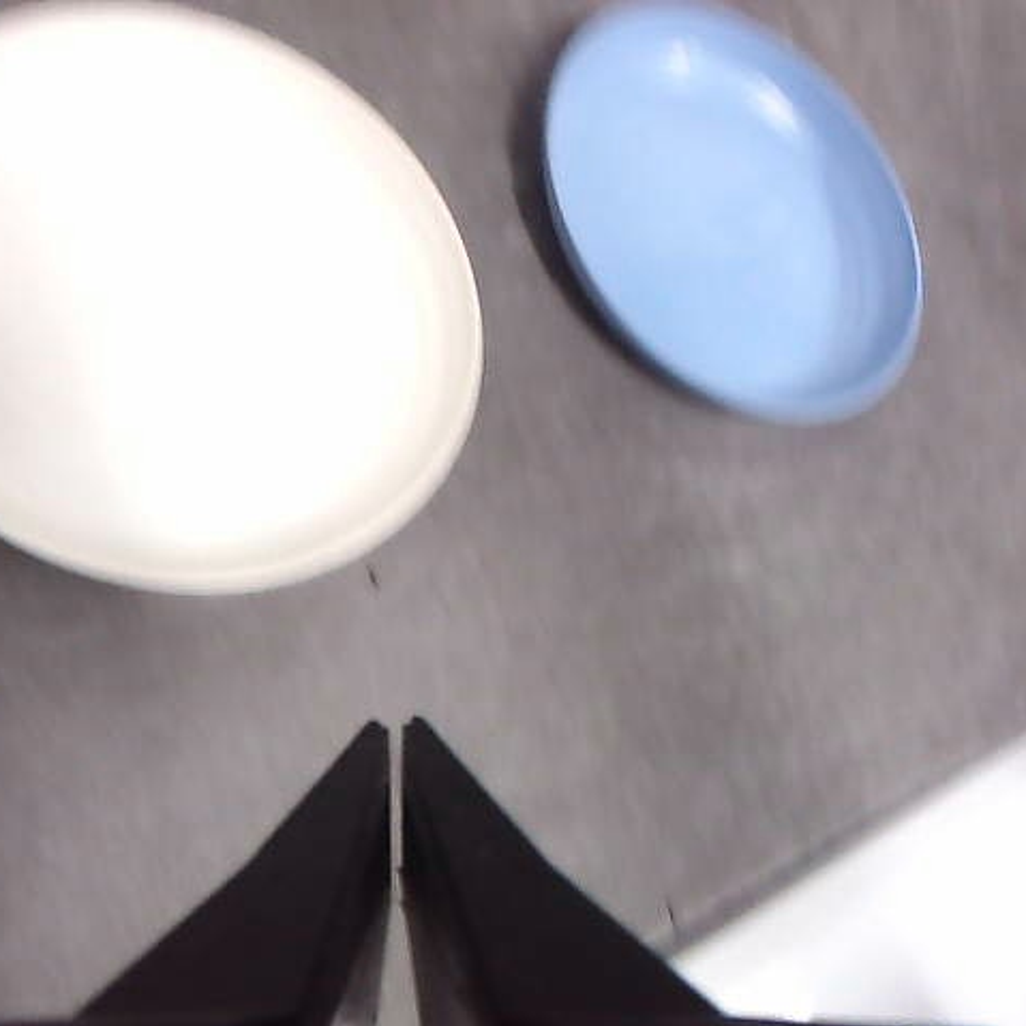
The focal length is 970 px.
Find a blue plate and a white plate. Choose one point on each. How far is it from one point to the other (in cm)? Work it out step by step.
Blue plate: pixel (731, 208), depth: about 45.1 cm
White plate: pixel (151, 290), depth: about 32.5 cm
Offset in the image plane: about 24.6 cm
Depth offset = 45.1 - 32.5 = 12.6 cm
Straight-line distance = sqrt(offset in the image plane^2 + depth offset^2) = sqrt(24.6^2 + 12.6^2) = 27.6 cm
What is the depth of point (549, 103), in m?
0.40
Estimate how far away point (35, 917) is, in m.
0.26
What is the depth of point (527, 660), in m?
0.35
